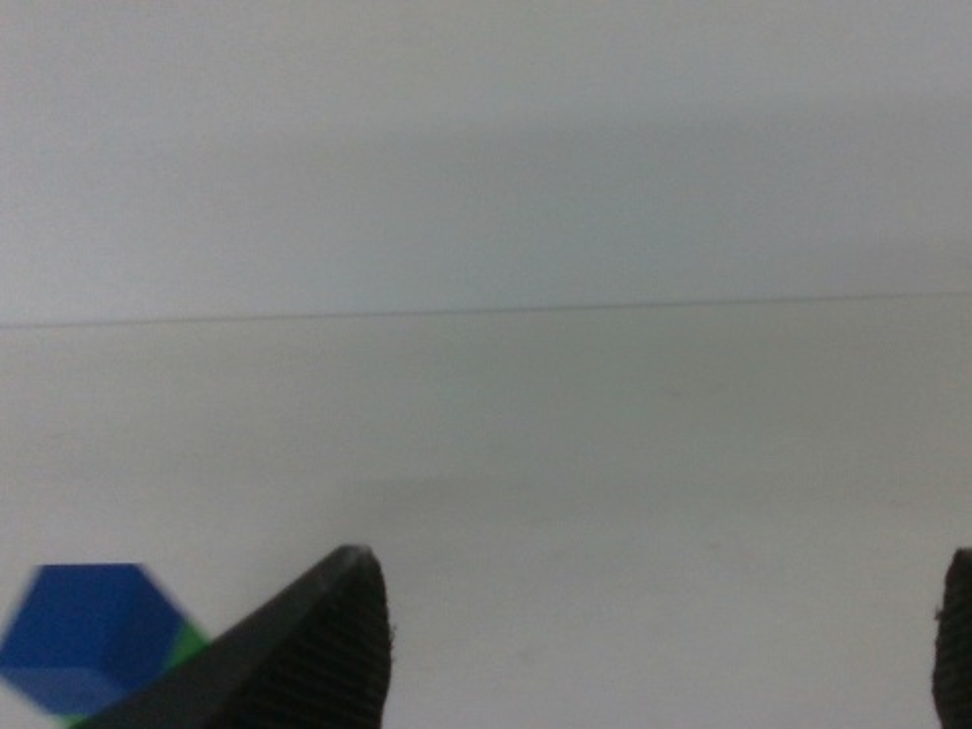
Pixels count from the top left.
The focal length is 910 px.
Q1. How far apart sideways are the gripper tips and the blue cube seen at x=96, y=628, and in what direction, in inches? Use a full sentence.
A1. Seen from the wrist camera, the blue cube seen at x=96, y=628 is offset from the fingertips by 9.4 in to the left.

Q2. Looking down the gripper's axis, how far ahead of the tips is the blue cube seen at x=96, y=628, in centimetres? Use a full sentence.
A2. The axial distance from the jaws to the blue cube seen at x=96, y=628 is 24.2 cm.

